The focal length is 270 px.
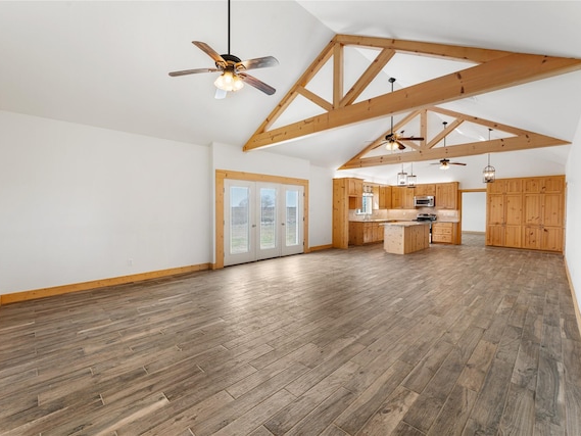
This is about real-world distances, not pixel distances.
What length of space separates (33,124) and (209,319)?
4162mm

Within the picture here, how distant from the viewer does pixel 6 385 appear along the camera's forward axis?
211 centimetres

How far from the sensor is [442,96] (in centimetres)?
357

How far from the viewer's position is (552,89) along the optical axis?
3.34 m

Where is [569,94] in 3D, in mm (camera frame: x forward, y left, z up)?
(3324, -3421, 1515)

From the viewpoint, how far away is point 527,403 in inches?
75.6

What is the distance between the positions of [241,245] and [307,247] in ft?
8.16

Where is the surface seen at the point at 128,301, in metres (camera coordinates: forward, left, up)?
(4.03, 2.43, -1.26)

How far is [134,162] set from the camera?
5.24 meters

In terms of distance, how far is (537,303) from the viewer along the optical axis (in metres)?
3.93

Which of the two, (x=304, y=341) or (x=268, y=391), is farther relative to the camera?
(x=304, y=341)

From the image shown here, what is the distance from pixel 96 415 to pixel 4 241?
3788mm

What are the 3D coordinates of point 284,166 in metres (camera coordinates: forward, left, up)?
(7.85, 0.18, 1.49)

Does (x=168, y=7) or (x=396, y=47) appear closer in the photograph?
(x=168, y=7)

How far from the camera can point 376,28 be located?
3.87 m

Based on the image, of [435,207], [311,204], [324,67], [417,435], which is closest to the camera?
[417,435]

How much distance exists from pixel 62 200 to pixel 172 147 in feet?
7.13

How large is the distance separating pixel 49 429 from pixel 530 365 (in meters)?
3.70

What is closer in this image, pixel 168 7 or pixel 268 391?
pixel 268 391

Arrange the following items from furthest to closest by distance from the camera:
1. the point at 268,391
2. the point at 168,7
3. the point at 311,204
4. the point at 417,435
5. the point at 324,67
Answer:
the point at 311,204, the point at 324,67, the point at 168,7, the point at 268,391, the point at 417,435

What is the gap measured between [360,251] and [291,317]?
5.69 metres

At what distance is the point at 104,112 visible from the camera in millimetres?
4561

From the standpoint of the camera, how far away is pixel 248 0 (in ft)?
11.7
